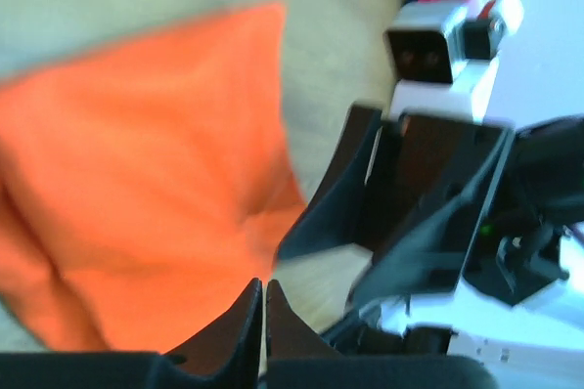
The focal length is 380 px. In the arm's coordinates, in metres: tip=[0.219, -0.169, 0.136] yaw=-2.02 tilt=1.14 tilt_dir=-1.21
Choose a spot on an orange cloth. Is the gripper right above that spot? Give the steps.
Orange cloth: at (125, 270)
Spot straight below the gripper: (100, 255)
Gap right in the picture ~ 0.018 m
Gap up in the picture ~ -0.012 m
Picture right, in the arm's axes = (cos(yaw), sin(yaw)) = (cos(-2.02), sin(-2.02)) = (-0.434, -0.901)
Picture up, in the arm's axes = (-sin(yaw), cos(yaw)) = (0.901, -0.434)
Move = gap right * picture right + gap up * picture up = 0.018 * (-0.434, -0.901) + (-0.012) * (0.901, -0.434) = (-0.019, -0.011) m
Target = tip + move = (0.219, -0.169) + (-0.019, -0.011) = (0.200, -0.180) m
Length of the move = sqrt((-0.019)**2 + (-0.011)**2) = 0.022 m
Lined up (within 0.02 m)? 0.022 >= 0.02, so no
